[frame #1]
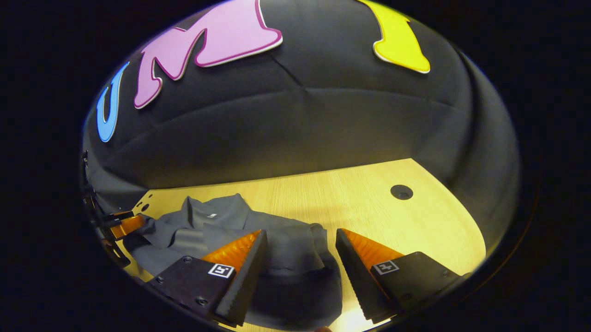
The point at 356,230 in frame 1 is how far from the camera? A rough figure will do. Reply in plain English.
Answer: Roughly 21cm.
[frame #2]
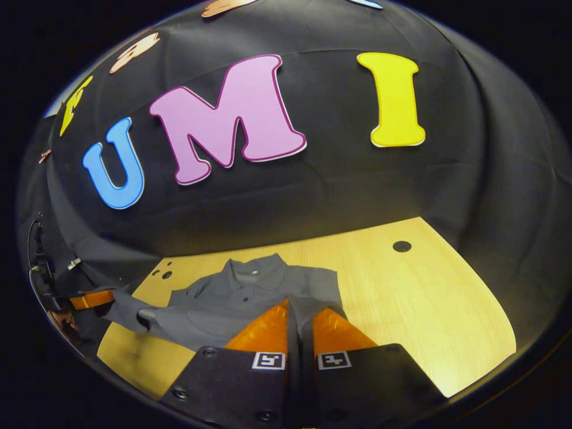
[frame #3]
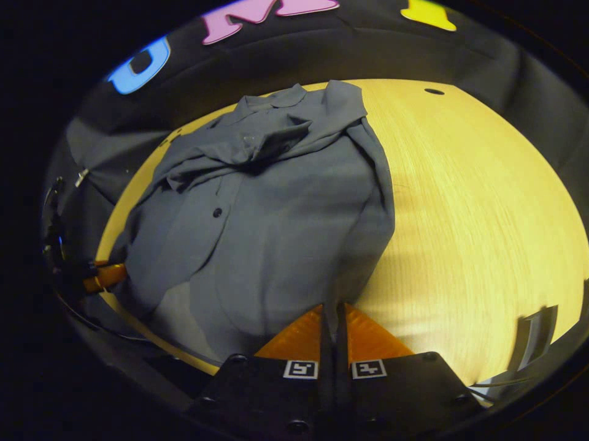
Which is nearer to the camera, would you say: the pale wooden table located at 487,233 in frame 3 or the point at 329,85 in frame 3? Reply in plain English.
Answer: The pale wooden table located at 487,233 in frame 3 is closest.
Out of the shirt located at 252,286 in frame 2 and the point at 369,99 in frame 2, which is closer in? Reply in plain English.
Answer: Going with the point at 369,99 in frame 2.
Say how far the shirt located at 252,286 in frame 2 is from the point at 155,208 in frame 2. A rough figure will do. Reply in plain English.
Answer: Looks like 42cm.
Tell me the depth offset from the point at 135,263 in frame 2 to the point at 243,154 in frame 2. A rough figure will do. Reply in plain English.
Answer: Around -19cm, I think.
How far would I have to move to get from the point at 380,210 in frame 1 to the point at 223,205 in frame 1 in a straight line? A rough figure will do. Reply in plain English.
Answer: approx 34cm
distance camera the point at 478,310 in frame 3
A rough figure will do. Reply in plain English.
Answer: Depth: 9cm.
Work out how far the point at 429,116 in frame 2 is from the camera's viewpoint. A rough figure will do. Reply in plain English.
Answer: It's 32cm away.
